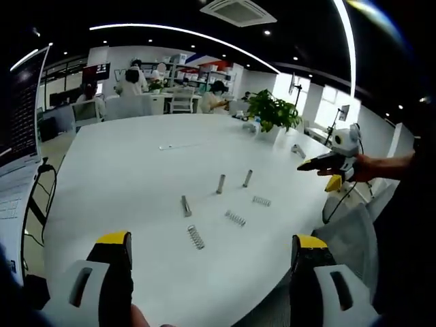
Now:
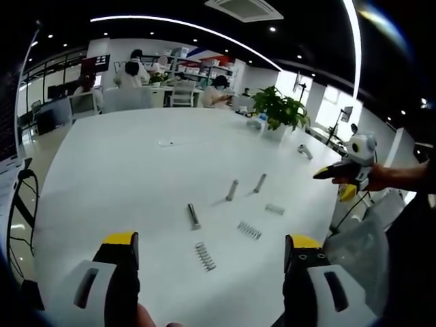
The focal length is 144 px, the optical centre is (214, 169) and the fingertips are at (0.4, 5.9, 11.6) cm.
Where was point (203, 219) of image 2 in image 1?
[194, 208]
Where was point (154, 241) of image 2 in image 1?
[150, 229]
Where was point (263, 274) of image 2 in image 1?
[247, 254]
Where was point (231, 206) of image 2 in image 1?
[220, 198]
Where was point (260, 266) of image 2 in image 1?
[245, 248]
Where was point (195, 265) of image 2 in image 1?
[186, 244]
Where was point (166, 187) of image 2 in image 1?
[164, 184]
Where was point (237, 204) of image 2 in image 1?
[226, 197]
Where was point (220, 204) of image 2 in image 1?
[210, 196]
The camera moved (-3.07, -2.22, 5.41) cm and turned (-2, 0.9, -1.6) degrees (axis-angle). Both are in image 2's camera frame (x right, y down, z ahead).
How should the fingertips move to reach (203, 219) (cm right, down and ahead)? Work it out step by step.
Match in image 1: (194, 208)
Lens distortion: small
Without the rotation = (194, 208) rotated by (2, -0.9, 1.6) degrees = (191, 202)
Shift in y = 202 - 219 = -17 px
Pixels from centre = 202 - 169 = 33 px
Depth = (focal length * move down - pixels from centre * move ahead) / shift = (144 * (-2.22) - 33 * 5.41) / (-17) = (-319.68 - 178.53) / (-17) = -498.21 / (-17) = 29.3 cm
Right of the camera ≈ -2.3 cm
Down from the camera ≈ 10.5 cm
Offset = (right, down, depth) - fingertips = (-2.3, 10.5, 29.3) - (0.4, 5.9, 11.6) = (-2.7, 4.6, 17.7) cm
If I closed now, would that point be between the fingertips? no
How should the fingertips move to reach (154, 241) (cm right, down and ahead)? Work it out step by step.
Match in image 1: (150, 229)
Lens distortion: too large to triangulate
Estimated depth ≈ 21.7 cm
Right of the camera ≈ -10.7 cm
Down from the camera ≈ 12.7 cm
Offset = (right, down, depth) - fingertips = (-10.7, 12.7, 21.7) - (0.4, 5.9, 11.6) = (-11.1, 6.8, 10.1) cm
If I closed now, would that point be between the fingertips? no
